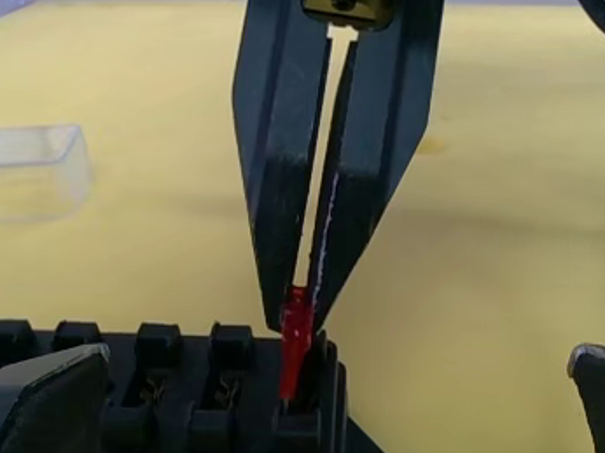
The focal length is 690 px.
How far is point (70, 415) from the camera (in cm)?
8.6
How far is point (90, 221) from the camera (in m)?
0.248
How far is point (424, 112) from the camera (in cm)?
11.7
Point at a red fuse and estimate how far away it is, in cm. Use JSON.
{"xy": [298, 315], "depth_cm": 11.9}
